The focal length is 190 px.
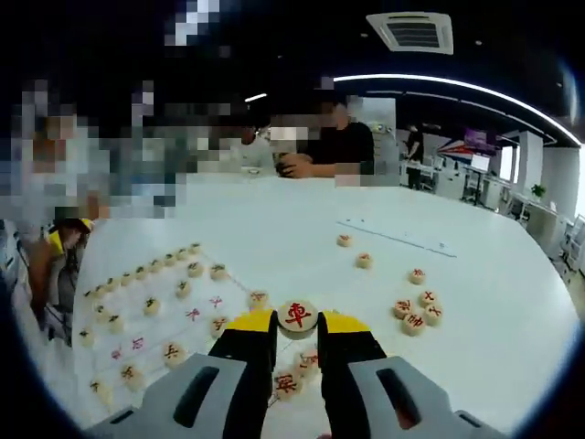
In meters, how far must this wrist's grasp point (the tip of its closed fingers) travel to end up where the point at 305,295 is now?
0.106

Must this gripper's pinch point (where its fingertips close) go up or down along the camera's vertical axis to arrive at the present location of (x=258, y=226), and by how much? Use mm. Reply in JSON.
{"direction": "up", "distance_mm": 44}

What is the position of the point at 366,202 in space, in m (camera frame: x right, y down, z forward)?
(0.227, -0.059, 0.588)

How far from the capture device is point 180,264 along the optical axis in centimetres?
27.5

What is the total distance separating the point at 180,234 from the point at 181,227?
0.148 feet

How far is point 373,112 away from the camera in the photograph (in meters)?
3.428

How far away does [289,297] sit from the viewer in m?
0.225

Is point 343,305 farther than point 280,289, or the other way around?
point 280,289

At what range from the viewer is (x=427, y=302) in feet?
0.595

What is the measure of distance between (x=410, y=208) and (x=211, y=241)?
57.8 cm

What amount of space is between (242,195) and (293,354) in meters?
0.605

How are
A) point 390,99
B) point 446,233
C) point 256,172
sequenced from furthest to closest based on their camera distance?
point 390,99 → point 256,172 → point 446,233

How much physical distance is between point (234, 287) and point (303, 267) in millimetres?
107

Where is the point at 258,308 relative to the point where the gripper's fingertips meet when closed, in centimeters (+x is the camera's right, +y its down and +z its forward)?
(-5.5, 4.5, 7.4)

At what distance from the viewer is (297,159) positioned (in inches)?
38.44

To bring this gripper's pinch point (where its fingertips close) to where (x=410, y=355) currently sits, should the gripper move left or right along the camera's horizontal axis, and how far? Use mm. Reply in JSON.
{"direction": "right", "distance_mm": 102}

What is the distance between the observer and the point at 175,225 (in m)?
0.427

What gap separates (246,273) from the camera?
0.877ft

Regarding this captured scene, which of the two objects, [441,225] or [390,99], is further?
[390,99]

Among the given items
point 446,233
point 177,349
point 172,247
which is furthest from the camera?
point 446,233

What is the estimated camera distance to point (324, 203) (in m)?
0.576

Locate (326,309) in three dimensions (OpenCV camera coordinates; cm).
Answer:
(3.5, 10.2, 20.5)

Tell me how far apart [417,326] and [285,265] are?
0.666 ft

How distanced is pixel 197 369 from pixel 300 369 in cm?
11.8

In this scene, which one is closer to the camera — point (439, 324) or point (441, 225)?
point (439, 324)

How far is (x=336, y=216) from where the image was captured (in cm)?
47.6

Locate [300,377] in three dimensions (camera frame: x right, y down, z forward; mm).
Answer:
(3, 132, 123)
